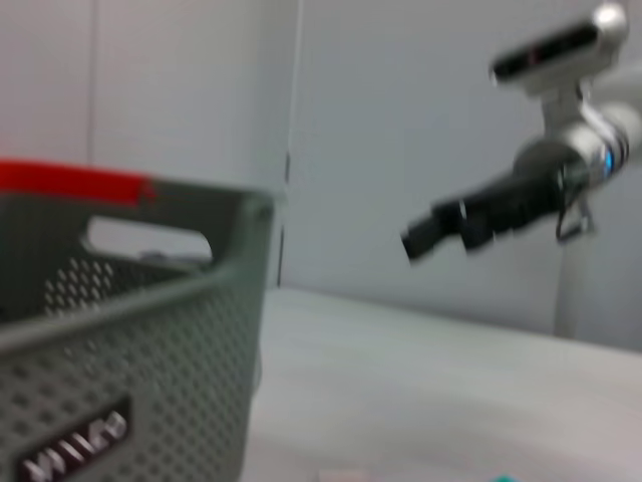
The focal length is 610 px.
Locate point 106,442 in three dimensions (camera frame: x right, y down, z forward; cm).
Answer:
(-8.3, 7.9, 24.6)

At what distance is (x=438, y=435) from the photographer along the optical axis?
19.24 inches

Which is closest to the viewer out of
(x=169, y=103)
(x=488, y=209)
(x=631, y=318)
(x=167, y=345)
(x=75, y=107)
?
(x=167, y=345)

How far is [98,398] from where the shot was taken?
23.9cm

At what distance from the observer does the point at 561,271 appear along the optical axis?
80.3cm

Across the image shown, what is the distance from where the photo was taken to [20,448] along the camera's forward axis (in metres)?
0.208

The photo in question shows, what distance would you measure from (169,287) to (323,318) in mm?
524

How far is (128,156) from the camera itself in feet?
1.977

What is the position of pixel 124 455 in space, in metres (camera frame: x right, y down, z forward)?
(-0.080, 0.088, 0.259)

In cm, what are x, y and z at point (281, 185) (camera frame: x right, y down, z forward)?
(-4.9, -8.8, 89.7)

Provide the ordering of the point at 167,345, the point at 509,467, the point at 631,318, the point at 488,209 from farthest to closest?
the point at 631,318
the point at 509,467
the point at 488,209
the point at 167,345

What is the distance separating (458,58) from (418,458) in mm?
547

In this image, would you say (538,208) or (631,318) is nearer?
(538,208)

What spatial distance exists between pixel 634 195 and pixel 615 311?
0.492 feet

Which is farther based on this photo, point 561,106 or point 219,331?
point 561,106

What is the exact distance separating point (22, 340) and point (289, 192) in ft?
2.374

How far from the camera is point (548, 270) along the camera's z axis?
2.649 feet

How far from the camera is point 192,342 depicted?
0.295 m

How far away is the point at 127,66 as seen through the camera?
584 mm

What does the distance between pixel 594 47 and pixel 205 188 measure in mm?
274

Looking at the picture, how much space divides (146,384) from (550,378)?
19.26 inches

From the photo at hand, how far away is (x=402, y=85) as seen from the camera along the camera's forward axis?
0.833 m
